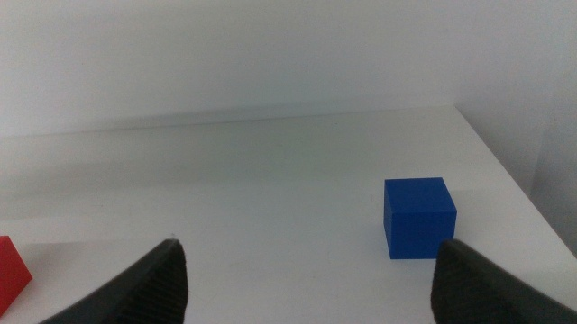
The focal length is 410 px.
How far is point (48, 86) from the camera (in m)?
0.630
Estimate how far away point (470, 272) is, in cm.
9.6
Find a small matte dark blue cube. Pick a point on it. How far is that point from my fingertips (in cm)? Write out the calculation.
Where the fingertips would meet: pixel (307, 273), depth ≈ 11.9 cm
Small matte dark blue cube: pixel (419, 206), depth ≈ 32.9 cm
Ahead = object depth − fingertip depth = 32.9 − 11.9 = 21.0 cm
Right of the fingertips ≈ 10.3 cm
Down from the fingertips ≈ 0.2 cm
Total distance = √(ahead² + right² + down²) = √(21.0² + 10.3² + 0.2²) = 23.4 cm
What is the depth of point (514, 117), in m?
0.629
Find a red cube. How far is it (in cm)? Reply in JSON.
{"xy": [14, 274], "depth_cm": 34.6}
